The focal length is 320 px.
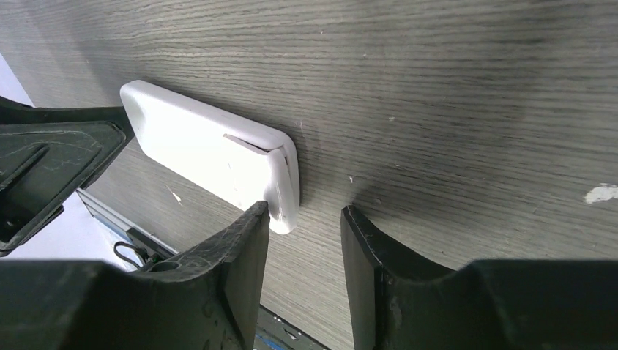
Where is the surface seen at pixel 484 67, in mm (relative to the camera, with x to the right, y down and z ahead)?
(48, -29, 86)

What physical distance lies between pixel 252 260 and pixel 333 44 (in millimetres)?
79

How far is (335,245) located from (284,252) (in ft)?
0.174

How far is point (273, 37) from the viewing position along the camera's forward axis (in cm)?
12.5

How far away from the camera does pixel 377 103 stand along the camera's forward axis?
0.367ft

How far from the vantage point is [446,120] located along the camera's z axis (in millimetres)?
100

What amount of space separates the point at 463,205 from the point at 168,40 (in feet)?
0.537

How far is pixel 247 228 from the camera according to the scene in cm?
10.8

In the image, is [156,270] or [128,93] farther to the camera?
[128,93]

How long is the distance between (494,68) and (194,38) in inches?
5.22

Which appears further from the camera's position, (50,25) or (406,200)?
(50,25)

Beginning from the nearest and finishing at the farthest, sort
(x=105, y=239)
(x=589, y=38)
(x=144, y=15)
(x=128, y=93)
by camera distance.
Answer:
(x=589, y=38), (x=144, y=15), (x=128, y=93), (x=105, y=239)

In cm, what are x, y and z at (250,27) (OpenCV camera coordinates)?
(-2.4, -6.1, 13.0)

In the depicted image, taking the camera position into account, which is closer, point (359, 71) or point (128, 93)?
point (359, 71)

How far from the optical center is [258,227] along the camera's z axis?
0.117 meters

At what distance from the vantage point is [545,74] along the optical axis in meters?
0.079

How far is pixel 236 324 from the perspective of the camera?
83 mm

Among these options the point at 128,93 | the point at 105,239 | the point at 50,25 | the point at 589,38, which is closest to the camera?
the point at 589,38

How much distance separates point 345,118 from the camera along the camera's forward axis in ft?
0.407

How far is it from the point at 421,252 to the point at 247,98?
0.349 feet

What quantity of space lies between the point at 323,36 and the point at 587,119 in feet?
0.265

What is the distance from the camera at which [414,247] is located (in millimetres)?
137

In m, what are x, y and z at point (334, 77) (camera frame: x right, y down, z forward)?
(0.009, -0.036, 0.118)
